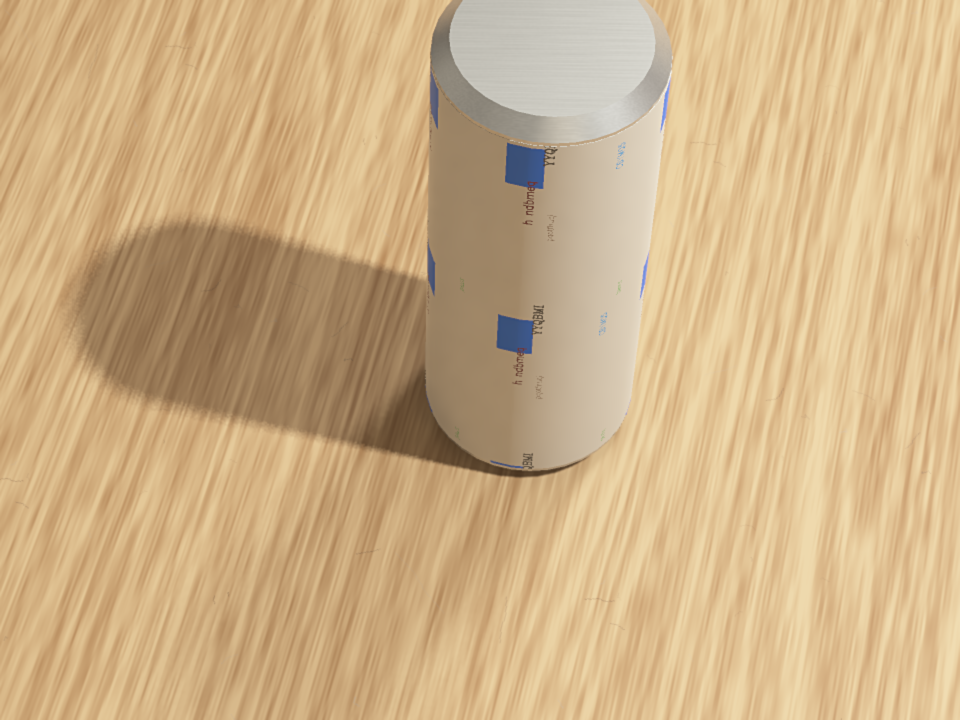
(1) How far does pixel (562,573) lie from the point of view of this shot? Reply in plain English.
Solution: Pixel (562,573) sits about 65.4 centimetres away.
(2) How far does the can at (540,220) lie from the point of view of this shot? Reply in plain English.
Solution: The can at (540,220) sits about 58.6 centimetres away.
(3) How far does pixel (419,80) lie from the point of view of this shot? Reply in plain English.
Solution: Pixel (419,80) sits about 74.8 centimetres away.
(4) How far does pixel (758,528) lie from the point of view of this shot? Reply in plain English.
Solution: Pixel (758,528) sits about 66.3 centimetres away.
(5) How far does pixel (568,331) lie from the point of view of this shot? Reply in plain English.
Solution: Pixel (568,331) sits about 62.1 centimetres away.
